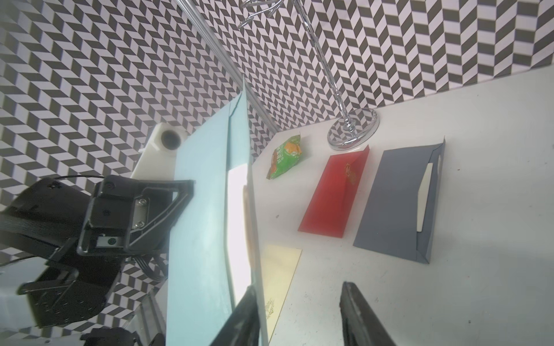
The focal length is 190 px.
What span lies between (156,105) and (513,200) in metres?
0.82

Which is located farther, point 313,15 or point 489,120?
point 313,15

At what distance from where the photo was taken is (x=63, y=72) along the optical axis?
467 mm

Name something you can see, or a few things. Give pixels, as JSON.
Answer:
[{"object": "white card", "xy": [237, 215]}]

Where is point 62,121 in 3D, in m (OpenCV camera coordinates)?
(-0.557, -0.135, 0.469)

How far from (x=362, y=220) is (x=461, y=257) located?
0.14 meters

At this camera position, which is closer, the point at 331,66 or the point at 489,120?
the point at 489,120

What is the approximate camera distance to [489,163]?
28.4 cm

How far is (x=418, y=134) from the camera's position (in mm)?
396

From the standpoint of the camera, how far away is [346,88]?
579mm

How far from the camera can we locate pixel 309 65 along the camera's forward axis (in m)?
0.58

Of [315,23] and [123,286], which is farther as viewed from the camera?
[123,286]

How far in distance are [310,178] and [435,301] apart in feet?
1.12

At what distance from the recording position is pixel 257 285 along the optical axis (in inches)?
3.48

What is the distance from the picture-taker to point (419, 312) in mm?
225

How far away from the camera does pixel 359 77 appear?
0.54 meters

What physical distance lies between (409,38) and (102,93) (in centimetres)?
77.4

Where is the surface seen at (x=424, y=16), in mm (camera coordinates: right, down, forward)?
(266, -310, 388)
